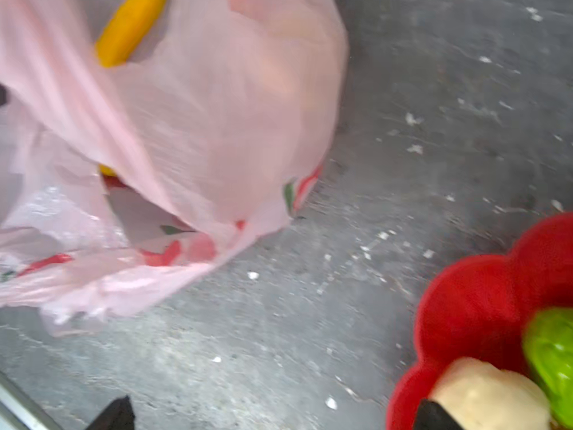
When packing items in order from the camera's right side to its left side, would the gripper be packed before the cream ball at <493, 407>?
No.
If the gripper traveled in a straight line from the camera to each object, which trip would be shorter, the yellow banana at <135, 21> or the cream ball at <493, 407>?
The cream ball.
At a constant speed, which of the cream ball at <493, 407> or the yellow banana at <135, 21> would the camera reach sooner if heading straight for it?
The cream ball.
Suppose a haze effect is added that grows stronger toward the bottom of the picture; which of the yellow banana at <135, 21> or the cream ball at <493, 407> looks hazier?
The cream ball.
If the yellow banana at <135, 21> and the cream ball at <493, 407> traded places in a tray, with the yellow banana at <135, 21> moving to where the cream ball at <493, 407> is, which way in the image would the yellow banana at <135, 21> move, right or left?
Right.
